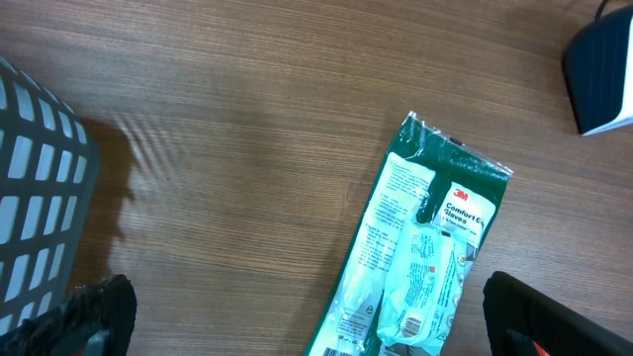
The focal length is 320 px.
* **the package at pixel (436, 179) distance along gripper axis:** 22.2 centimeters
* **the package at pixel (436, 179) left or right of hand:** right
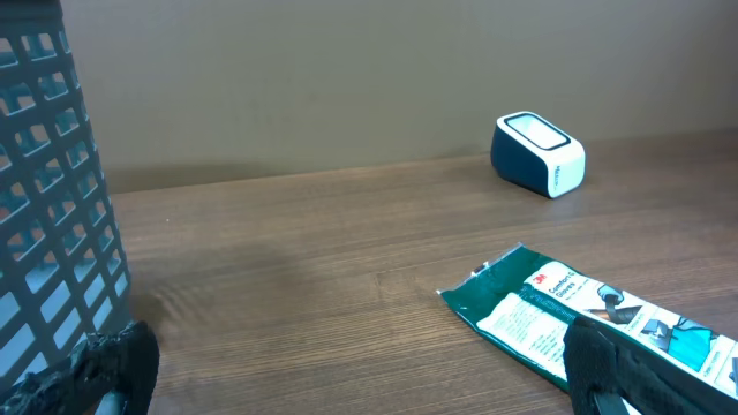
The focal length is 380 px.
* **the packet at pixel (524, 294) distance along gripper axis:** 19.5 centimeters
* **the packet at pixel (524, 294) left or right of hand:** right
